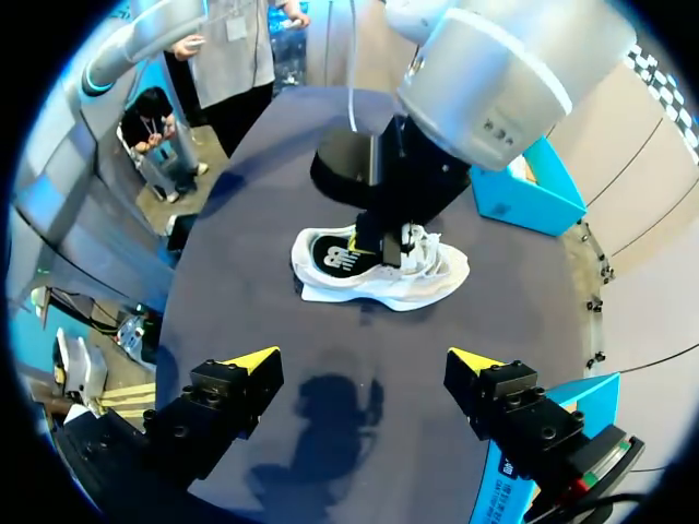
the spot at pixel 446,98 depth estimate ... 91 mm.
distance camera to the spot at pixel 516,310 ... 396 mm.
depth reading for the spot at pixel 215,294 ... 353 mm.
deeper object, the spot at pixel 265,233 vs the spot at pixel 370,85 ... The spot at pixel 370,85.
the spot at pixel 455,147 camera range ... 110 mm.
depth of the spot at pixel 482,191 ... 470 mm.
